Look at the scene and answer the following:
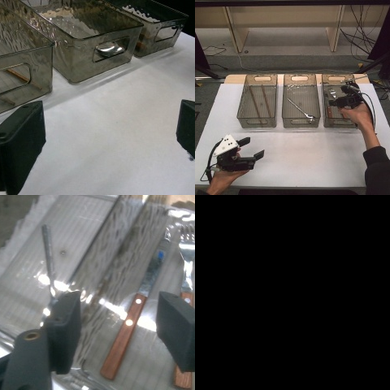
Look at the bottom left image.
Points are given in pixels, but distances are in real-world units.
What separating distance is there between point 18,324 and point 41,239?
137 millimetres

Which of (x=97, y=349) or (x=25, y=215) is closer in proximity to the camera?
(x=97, y=349)

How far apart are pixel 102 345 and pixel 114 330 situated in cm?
2.1

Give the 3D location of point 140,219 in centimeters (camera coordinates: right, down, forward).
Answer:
(4.4, -7.4, 17.9)

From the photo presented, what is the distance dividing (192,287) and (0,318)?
253 millimetres

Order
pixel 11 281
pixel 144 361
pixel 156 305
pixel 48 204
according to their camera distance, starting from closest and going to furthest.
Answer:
pixel 144 361 → pixel 156 305 → pixel 11 281 → pixel 48 204

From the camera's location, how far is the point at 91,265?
0.596 feet

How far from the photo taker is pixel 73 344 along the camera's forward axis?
0.077 m

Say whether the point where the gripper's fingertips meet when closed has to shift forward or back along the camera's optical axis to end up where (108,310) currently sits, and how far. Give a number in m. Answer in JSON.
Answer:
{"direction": "forward", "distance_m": 0.097}

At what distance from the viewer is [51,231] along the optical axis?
285 mm

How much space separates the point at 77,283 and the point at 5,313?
137 mm

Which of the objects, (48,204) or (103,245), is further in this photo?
(48,204)

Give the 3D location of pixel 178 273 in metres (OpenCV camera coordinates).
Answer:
(0.102, -0.024, 0.219)

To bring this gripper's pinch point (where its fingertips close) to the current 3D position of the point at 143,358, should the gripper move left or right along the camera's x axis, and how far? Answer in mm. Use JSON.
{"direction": "right", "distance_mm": 38}

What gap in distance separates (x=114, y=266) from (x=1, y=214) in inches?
7.08

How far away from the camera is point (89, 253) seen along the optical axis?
0.550 ft

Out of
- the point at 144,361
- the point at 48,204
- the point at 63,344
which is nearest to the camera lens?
the point at 63,344

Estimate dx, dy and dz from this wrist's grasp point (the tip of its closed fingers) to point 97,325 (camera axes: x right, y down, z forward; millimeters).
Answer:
(-12, 27, 81)

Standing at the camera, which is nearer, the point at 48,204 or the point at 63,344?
the point at 63,344

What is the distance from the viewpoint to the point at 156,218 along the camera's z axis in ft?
0.764

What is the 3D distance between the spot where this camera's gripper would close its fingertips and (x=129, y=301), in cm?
10.8

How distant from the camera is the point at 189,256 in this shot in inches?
8.85

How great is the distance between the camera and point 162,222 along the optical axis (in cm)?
25.2

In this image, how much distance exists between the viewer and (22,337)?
0.066 meters

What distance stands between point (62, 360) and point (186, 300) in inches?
7.05

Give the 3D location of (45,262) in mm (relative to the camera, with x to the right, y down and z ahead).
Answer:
(-76, -44, 263)

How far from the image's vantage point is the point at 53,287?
0.245m
